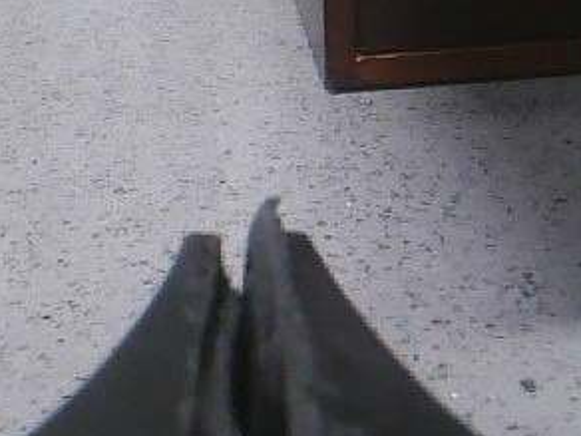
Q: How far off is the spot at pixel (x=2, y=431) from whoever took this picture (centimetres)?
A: 22.8
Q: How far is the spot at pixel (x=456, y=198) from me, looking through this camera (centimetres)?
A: 30.2
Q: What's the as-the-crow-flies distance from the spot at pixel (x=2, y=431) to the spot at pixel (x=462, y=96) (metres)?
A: 0.206
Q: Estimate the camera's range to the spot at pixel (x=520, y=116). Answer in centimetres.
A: 34.4
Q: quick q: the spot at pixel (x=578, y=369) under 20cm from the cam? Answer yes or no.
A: No
